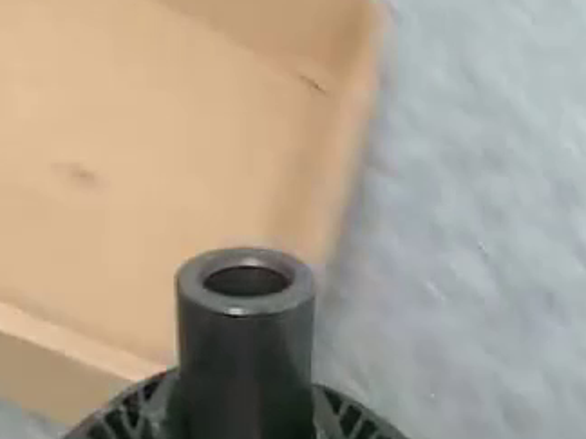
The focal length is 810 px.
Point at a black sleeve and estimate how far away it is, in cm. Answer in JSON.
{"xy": [243, 382], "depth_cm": 11.2}
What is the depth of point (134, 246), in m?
0.248
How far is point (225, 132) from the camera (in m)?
0.289
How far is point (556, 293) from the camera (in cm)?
31.9
